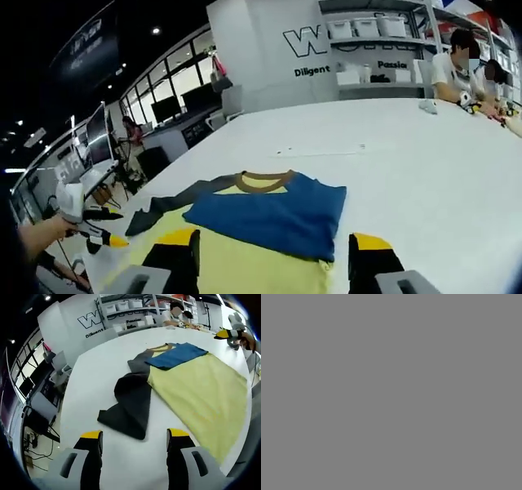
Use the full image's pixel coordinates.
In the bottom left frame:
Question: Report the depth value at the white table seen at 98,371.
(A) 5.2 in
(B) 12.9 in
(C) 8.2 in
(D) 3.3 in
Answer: (B) 12.9 in

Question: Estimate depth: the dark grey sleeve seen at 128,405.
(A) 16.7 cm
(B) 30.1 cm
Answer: (A) 16.7 cm

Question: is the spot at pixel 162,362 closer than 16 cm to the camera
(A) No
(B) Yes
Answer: (A) No

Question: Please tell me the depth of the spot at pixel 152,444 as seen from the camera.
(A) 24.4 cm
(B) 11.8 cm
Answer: (B) 11.8 cm

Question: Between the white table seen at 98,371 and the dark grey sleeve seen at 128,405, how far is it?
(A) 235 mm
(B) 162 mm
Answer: (A) 235 mm

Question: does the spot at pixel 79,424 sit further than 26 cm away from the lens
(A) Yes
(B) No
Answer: (B) No

